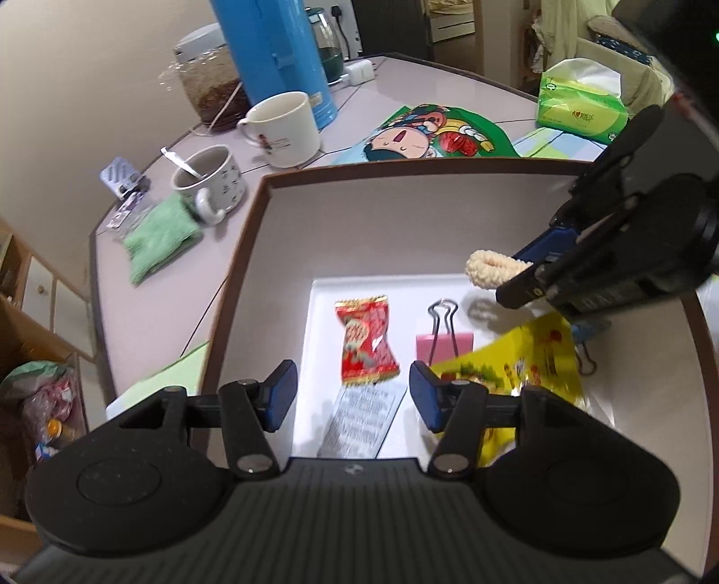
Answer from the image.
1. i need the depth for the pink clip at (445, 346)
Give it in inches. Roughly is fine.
9
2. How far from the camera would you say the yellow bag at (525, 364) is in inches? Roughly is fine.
7
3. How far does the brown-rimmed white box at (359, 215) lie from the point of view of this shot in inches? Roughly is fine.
9
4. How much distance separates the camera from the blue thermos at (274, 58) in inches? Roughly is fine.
14
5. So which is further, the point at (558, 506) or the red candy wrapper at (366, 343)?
red candy wrapper at (366, 343)
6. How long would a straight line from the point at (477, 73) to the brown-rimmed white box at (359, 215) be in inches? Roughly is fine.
90
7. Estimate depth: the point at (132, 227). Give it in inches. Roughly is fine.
16
